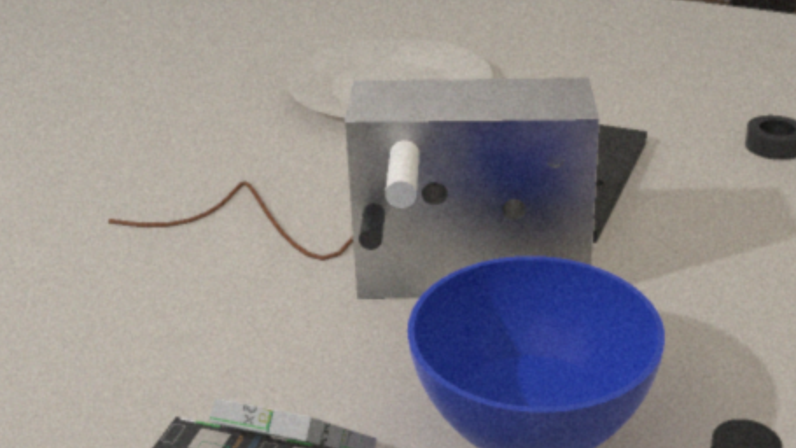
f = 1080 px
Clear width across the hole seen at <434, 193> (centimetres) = 1.8
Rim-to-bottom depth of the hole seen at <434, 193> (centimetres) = 2.8
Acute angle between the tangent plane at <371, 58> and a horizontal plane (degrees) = 13
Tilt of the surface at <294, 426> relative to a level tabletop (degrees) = 44
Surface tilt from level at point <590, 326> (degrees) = 64
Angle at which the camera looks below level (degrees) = 31
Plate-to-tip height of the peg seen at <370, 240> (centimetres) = 3.4
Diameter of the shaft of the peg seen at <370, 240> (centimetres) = 1.6
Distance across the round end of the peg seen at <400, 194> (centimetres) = 1.9
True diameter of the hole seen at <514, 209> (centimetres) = 1.6
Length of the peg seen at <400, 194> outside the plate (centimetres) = 5.5
